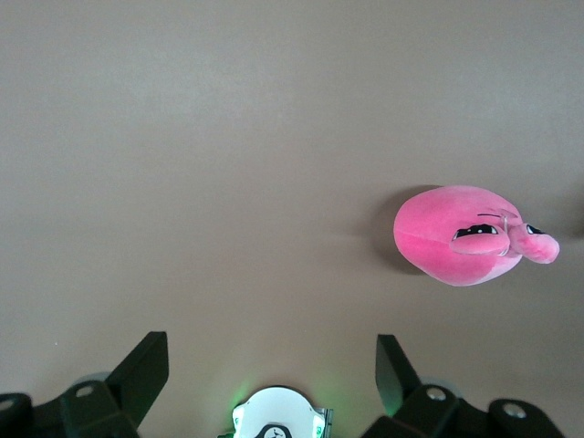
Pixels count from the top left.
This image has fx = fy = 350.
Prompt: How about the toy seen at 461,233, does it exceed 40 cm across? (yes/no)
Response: no

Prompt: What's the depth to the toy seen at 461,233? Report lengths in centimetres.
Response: 43

